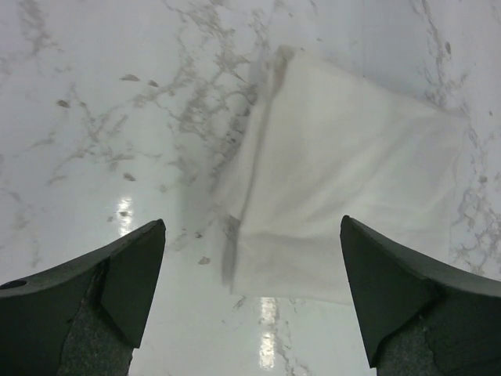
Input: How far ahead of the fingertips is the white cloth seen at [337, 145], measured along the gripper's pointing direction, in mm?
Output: 138 mm ahead.
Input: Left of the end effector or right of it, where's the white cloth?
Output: Right, I think.
